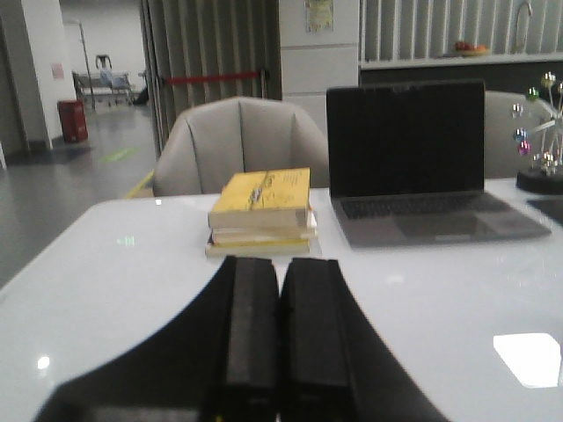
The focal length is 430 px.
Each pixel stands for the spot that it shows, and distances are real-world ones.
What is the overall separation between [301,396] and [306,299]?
26 mm

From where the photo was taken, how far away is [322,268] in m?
0.109

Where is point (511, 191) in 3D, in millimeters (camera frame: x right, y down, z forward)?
(454, -1, 861)

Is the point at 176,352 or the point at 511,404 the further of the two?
the point at 511,404

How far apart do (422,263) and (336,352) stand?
1.772ft

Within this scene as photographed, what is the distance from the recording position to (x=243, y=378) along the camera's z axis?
73 millimetres

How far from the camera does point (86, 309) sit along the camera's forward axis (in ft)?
1.668

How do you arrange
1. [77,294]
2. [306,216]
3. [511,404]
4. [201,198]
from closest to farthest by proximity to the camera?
1. [511,404]
2. [77,294]
3. [306,216]
4. [201,198]

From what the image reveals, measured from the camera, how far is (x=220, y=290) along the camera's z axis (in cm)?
10.0

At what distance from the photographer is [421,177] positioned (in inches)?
32.70

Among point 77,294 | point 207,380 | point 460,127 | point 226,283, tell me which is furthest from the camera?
point 460,127

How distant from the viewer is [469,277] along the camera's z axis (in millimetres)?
542

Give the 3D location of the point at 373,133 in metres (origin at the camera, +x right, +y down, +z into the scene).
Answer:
(0.172, -0.110, 0.816)

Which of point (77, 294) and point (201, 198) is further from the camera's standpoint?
point (201, 198)

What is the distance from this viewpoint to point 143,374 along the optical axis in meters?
0.068

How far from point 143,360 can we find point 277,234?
0.558 meters

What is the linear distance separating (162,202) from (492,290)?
619 millimetres

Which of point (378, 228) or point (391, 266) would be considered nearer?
point (391, 266)

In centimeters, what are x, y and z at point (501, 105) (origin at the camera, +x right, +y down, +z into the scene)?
(55.7, -21.7, 110.4)

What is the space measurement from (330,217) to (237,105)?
0.554 meters

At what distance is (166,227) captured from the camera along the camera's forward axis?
751 millimetres

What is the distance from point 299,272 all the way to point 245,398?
0.039 m

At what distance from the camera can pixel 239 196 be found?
2.262 ft
